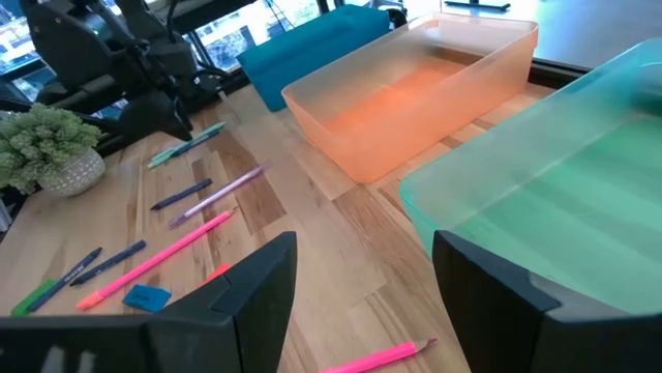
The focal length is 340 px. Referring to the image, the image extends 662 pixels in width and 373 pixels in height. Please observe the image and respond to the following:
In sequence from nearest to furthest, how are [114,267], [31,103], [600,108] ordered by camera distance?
[600,108] < [114,267] < [31,103]

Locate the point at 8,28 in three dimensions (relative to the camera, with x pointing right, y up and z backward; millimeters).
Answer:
(-2228, 1070, -2253)

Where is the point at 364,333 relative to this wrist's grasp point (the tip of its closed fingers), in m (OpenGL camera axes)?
(0.008, -0.084, -0.126)

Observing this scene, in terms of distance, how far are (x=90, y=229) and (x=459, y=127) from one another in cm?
50.5

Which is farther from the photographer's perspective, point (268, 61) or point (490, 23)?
point (268, 61)

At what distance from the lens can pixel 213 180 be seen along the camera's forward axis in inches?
17.98

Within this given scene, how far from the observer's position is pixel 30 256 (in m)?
0.459

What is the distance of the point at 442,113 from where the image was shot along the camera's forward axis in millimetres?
343

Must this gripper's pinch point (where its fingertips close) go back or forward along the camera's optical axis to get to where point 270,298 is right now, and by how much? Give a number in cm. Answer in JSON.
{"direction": "back", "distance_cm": 3.3}

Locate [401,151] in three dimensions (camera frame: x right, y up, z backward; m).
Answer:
(0.066, 0.037, -0.346)

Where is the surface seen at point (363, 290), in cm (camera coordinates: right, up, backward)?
(2.0, -8.0, -26.1)

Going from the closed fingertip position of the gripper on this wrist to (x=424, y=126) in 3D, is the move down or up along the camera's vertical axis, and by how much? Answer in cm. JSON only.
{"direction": "up", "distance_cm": 8.0}

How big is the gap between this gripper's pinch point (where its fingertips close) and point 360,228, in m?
0.202

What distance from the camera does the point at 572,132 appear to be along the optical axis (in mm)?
284

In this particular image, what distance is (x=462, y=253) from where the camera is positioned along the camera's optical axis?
0.086 meters

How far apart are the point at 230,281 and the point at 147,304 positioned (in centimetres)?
30.4

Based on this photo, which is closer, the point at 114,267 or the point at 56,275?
the point at 114,267

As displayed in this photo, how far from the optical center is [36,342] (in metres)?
0.035

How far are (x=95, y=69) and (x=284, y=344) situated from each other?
13.99 inches

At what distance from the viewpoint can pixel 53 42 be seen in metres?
0.341

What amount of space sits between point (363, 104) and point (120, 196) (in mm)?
396

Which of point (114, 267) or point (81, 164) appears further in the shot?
point (81, 164)

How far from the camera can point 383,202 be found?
12.83 inches

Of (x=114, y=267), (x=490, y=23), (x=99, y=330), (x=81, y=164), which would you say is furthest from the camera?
(x=81, y=164)

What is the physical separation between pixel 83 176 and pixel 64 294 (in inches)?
9.92

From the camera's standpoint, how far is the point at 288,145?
46.4 cm

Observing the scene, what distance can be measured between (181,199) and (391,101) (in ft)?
1.034
